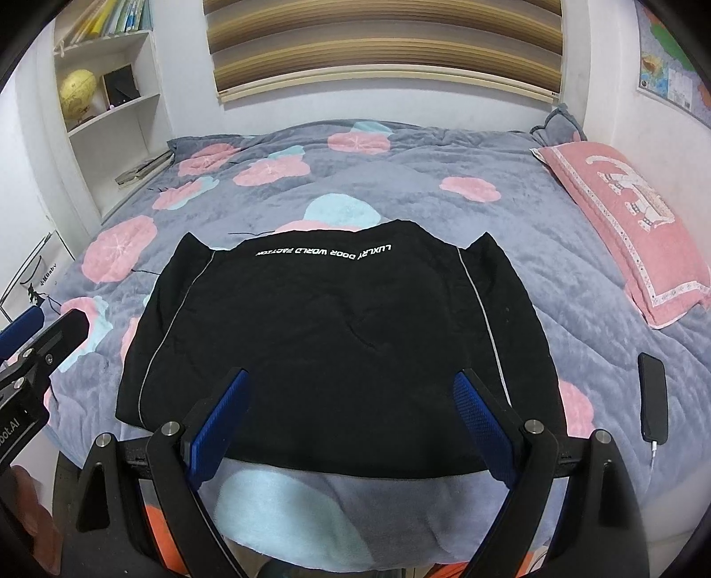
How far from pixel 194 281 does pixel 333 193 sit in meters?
0.391

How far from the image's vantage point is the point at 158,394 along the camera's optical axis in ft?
0.661

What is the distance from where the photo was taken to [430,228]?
492mm

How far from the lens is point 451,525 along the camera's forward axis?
166mm

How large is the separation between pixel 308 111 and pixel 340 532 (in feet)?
3.922

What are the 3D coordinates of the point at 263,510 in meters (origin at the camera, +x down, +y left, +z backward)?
(0.189, 0.081, -0.180)

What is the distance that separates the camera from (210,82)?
753 mm

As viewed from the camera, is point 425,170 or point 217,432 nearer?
point 217,432

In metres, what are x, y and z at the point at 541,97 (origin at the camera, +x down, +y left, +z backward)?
(-0.804, -0.747, -0.681)

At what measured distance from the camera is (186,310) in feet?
0.913

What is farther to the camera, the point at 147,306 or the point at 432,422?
the point at 147,306

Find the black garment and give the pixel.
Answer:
(329, 337)

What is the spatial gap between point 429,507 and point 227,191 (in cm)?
78.4

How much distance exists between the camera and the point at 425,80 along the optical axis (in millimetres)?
761

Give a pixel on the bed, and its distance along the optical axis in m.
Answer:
(400, 177), 0.642 m

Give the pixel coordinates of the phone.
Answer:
(652,400)

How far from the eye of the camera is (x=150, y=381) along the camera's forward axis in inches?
8.23

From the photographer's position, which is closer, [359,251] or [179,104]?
[359,251]

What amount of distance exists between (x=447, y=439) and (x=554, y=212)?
617 millimetres

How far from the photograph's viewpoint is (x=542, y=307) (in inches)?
14.07
